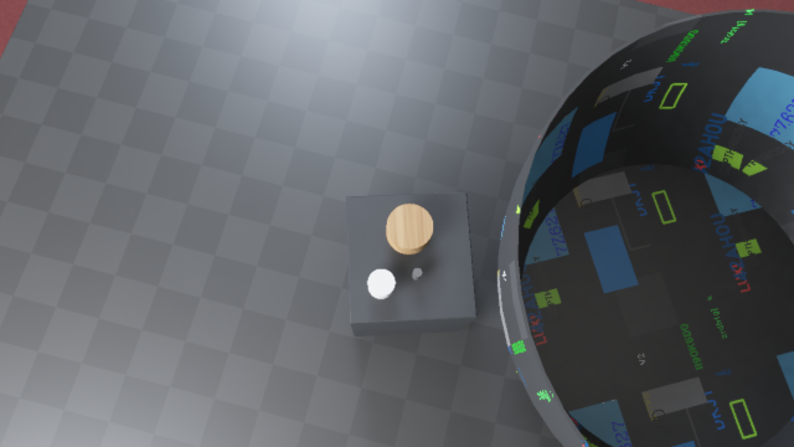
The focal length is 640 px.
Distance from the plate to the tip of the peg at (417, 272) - 0.4 inches
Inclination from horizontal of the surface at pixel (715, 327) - 0 degrees
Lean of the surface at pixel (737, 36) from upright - 2 degrees
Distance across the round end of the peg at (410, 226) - 0.9 inches
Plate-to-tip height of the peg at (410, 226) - 0.5 inches
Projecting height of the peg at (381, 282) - 0.4 inches
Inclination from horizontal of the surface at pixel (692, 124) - 68 degrees
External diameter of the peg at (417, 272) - 0.2 inches
